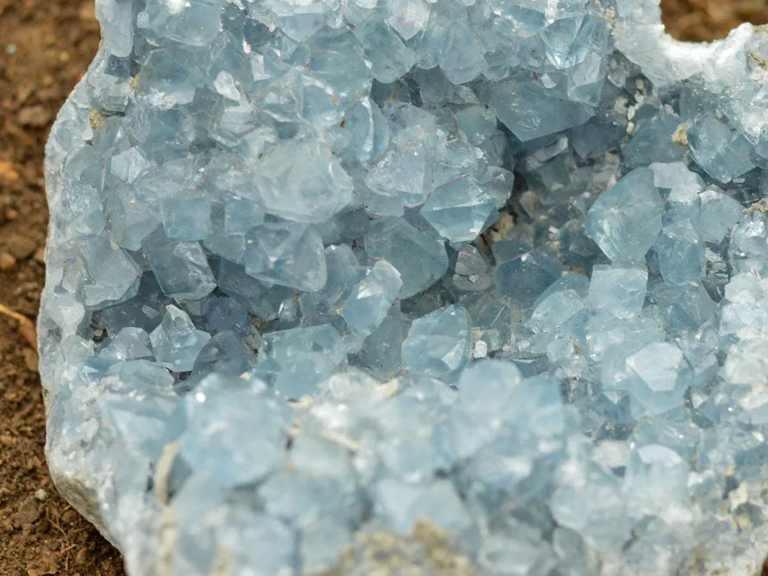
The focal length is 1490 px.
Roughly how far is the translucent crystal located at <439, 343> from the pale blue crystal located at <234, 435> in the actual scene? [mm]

Roughly 58 millimetres

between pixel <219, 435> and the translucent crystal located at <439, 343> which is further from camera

The translucent crystal located at <439, 343>

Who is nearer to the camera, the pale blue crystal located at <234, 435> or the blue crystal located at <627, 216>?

The pale blue crystal

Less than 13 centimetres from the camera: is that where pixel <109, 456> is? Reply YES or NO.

NO

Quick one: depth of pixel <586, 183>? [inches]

Roughly 13.6 inches

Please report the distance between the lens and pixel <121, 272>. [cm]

Roughly 30.9 centimetres

